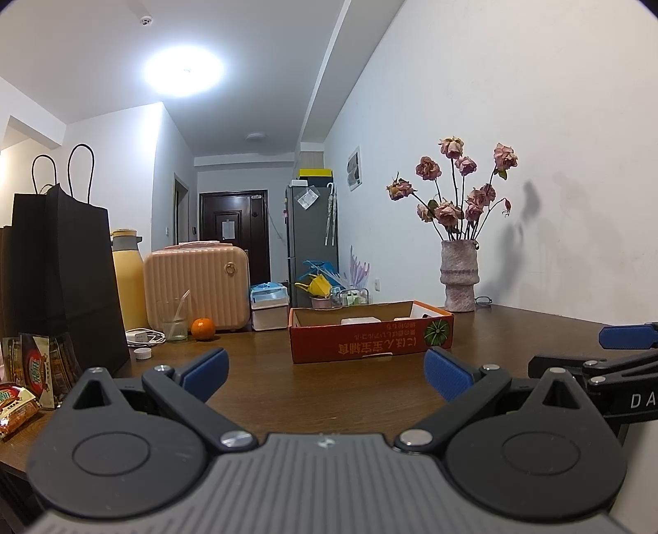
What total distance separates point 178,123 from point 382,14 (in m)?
2.761

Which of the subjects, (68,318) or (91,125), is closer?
(68,318)

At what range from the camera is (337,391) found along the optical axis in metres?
0.417

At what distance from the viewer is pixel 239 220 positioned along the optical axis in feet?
15.798

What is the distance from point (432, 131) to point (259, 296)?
117.8 centimetres

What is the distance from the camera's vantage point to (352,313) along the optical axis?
2.518ft

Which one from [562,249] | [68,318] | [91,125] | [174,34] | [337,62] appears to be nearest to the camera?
[68,318]

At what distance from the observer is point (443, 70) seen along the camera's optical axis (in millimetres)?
1153

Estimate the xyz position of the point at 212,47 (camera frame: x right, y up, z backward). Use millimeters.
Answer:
(-936, 1829, -1853)

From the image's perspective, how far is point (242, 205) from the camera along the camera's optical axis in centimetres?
481.1

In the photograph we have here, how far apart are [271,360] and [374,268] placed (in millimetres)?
1872

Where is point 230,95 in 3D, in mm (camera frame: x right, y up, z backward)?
(-1024, 1867, -2714)

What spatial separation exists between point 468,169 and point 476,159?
38.6cm

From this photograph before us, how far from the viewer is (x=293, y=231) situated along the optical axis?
3.354 meters

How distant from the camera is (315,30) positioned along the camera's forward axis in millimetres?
1790

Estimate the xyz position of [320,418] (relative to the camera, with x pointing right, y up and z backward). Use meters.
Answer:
(-0.010, -0.173, -0.340)

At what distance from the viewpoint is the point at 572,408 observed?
65mm

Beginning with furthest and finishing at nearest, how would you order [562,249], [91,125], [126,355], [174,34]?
[91,125] → [174,34] → [562,249] → [126,355]

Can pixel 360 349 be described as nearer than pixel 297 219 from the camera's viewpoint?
Yes

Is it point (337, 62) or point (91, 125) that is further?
point (91, 125)

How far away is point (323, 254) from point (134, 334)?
286.5 centimetres

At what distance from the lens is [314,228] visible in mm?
3396

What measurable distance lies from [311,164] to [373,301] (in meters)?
2.407
